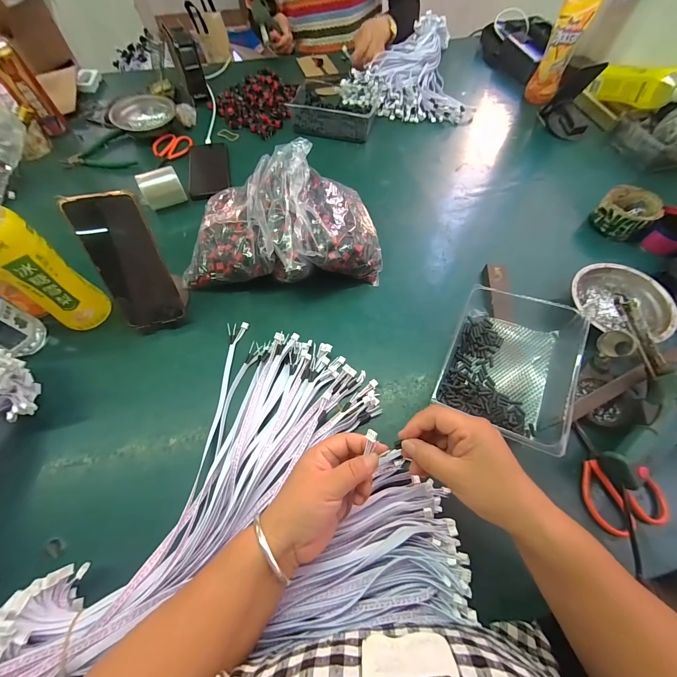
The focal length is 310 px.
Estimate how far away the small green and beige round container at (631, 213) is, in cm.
52.2
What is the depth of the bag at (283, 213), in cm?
45.6
